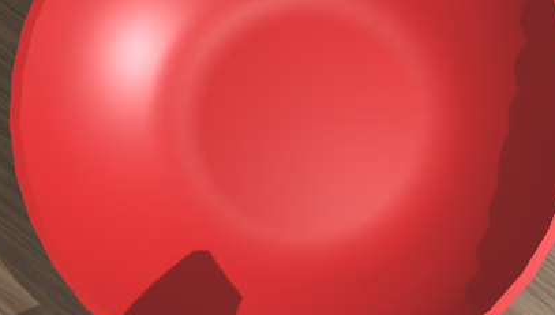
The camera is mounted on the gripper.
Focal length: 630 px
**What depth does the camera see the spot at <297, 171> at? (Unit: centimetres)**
20.0 centimetres

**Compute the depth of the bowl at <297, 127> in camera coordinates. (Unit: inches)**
7.9 inches

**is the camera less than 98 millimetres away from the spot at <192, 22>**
no

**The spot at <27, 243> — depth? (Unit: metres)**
0.215 metres

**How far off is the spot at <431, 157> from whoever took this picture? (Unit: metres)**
0.193 metres

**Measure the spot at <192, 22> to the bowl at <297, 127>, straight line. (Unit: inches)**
1.8 inches

